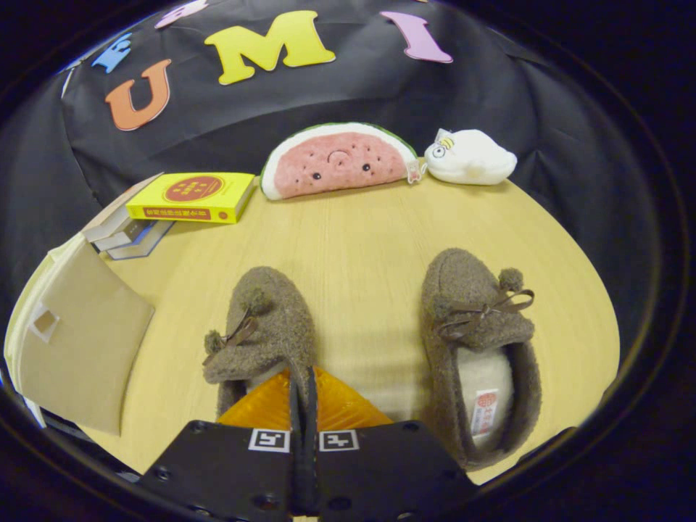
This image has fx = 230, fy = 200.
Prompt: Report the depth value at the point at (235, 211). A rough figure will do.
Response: 38 cm

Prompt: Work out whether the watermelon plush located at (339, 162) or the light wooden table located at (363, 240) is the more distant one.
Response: The watermelon plush

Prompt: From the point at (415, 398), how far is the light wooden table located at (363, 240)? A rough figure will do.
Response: 23 cm

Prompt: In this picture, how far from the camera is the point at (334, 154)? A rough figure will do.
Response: 37 cm

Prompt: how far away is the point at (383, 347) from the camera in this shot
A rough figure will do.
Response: 19 cm

